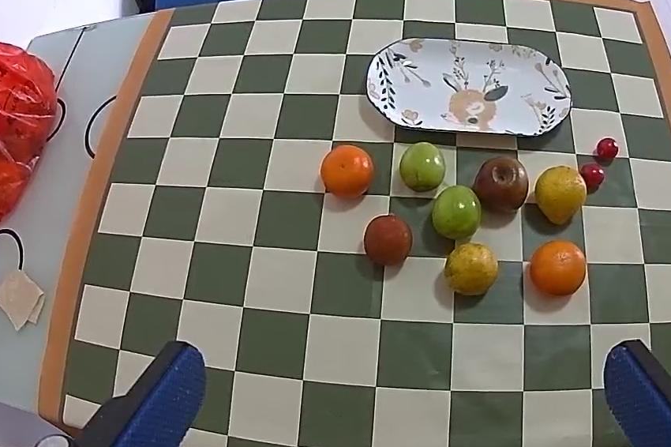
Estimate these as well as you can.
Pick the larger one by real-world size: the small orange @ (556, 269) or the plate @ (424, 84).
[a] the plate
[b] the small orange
a
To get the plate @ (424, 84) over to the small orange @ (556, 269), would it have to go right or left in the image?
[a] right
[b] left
a
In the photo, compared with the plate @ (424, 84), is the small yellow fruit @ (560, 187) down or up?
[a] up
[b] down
b
